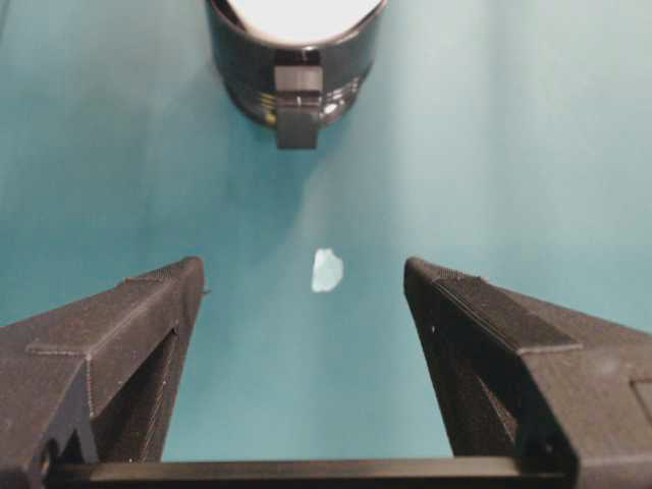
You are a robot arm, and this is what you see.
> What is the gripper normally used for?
It is used to grasp and move objects.
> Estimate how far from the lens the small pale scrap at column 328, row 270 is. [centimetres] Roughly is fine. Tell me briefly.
That's 26 centimetres.
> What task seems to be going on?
The open gripper seems to be approaching a small pale scrap, perhaps to pick it up.
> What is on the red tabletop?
The tabletop is teal, not red.
